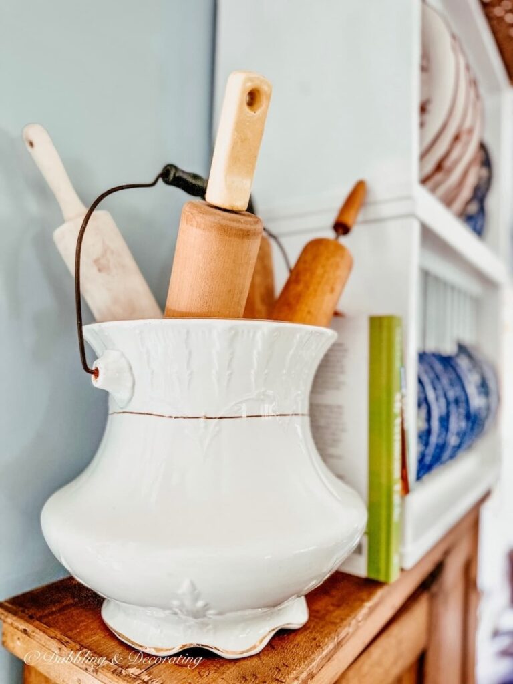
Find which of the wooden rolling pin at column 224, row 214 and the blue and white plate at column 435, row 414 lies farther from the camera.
the blue and white plate

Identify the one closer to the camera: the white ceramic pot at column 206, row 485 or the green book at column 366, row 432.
the white ceramic pot

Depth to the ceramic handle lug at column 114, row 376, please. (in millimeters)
approximately 639 millimeters

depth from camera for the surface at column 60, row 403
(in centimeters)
approximately 76.6 centimeters

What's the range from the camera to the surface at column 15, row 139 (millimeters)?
approximately 732 millimeters

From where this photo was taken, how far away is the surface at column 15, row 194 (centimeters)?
approximately 73.2 centimeters

